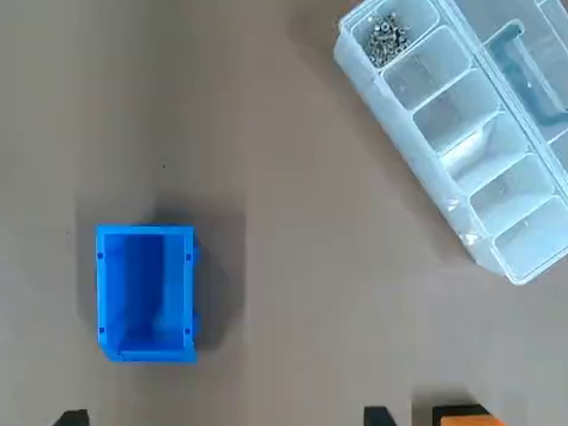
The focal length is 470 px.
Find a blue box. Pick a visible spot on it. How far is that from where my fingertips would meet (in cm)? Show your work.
Where the fingertips would meet: pixel (231, 411), depth ≈ 15.6 cm
Blue box: pixel (144, 263), depth ≈ 60.8 cm
Ahead = object depth - fingertip depth = 60.8 - 15.6 = 45.2 cm
Right of the fingertips ≈ -13.9 cm
Down from the fingertips ≈ -3.5 cm
Straight-line distance = sqrt(ahead^2 + right^2 + down^2) = sqrt(45.2^2 + (-13.9)^2 + (-3.5)^2) = 47.4 cm
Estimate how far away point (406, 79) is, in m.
0.578
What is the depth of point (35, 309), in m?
0.623
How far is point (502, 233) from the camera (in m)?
0.575
